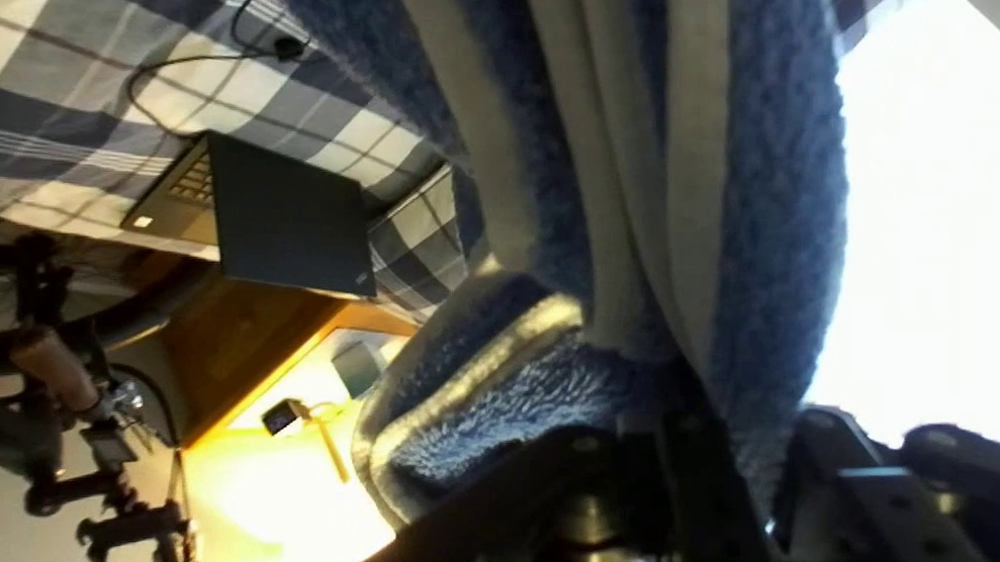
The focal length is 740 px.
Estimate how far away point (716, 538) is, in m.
0.090
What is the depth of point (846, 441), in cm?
12.1
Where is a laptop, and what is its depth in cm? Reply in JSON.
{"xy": [285, 214], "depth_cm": 121.5}
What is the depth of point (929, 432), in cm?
12.1
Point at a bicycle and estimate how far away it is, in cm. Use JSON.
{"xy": [43, 279], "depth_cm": 122.7}
